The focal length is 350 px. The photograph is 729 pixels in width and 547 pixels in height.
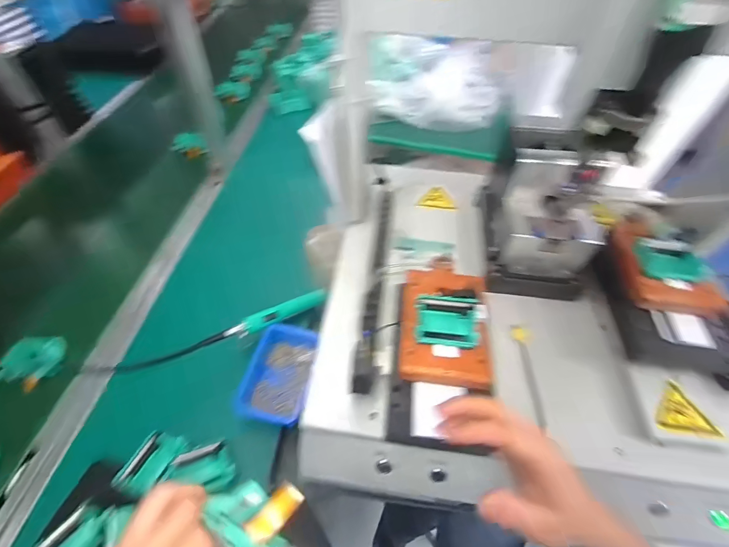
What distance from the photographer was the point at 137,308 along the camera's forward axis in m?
0.668

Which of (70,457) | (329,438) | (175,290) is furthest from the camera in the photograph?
(175,290)

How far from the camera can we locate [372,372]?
449 millimetres

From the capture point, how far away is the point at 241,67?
128.2 centimetres

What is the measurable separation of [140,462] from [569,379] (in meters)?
0.589

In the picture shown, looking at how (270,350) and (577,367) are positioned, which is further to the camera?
(270,350)

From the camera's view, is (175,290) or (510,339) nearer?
(510,339)

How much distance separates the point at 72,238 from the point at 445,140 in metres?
1.044

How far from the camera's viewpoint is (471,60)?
105.8 cm

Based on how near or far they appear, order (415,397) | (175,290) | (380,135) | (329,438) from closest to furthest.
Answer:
1. (415,397)
2. (329,438)
3. (175,290)
4. (380,135)

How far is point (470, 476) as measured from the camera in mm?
444

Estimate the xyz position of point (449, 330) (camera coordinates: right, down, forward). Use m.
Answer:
(0.100, 0.067, 0.415)

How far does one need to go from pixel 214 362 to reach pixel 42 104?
0.904m

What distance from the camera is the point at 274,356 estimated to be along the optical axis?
0.600 m

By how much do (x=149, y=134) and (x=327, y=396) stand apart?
3.238ft

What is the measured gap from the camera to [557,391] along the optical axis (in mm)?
461

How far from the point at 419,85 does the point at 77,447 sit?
46.93 inches

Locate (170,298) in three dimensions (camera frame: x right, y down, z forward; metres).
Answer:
(-0.398, 0.051, 0.725)

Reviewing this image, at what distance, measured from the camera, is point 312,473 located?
46.3 cm

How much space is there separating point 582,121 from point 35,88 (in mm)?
1209

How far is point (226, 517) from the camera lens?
222mm

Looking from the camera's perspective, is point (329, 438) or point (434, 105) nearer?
point (329, 438)

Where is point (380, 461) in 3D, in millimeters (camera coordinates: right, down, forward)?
(21, 241, 454)
